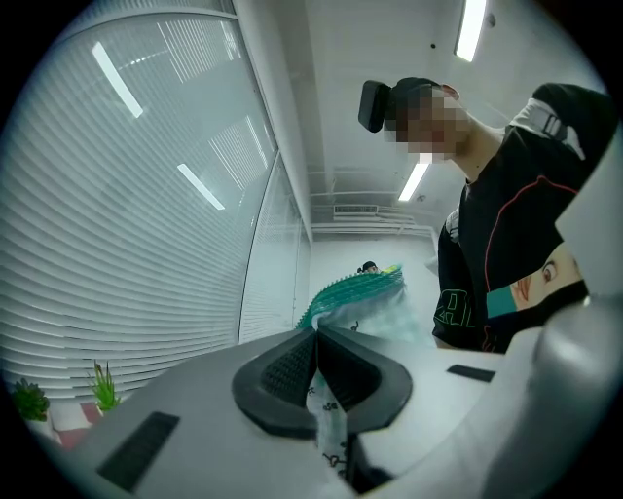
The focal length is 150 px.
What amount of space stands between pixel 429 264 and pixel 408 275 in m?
0.554

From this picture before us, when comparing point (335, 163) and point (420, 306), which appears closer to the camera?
point (335, 163)

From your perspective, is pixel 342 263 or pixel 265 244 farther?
pixel 342 263

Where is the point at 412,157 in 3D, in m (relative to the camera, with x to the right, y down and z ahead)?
(1.667, -1.576, 1.947)

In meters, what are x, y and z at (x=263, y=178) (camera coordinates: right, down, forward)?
(-0.339, -0.495, 0.919)

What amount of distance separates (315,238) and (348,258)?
87.9cm

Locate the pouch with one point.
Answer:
[365,293]

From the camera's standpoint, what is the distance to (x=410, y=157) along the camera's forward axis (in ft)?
6.413

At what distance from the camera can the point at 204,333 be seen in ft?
1.453

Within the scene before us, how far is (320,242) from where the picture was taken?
11.060 ft

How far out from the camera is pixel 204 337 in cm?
43.9

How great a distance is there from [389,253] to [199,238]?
11.445ft

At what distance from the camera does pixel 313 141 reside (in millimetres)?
1940

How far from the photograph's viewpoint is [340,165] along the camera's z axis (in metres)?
2.274

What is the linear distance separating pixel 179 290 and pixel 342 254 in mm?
3040

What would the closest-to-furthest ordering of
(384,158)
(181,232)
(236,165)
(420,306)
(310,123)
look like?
(181,232) < (236,165) < (310,123) < (384,158) < (420,306)

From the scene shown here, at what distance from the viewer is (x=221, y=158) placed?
20.45 inches

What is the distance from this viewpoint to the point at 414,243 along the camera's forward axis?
10.602 ft
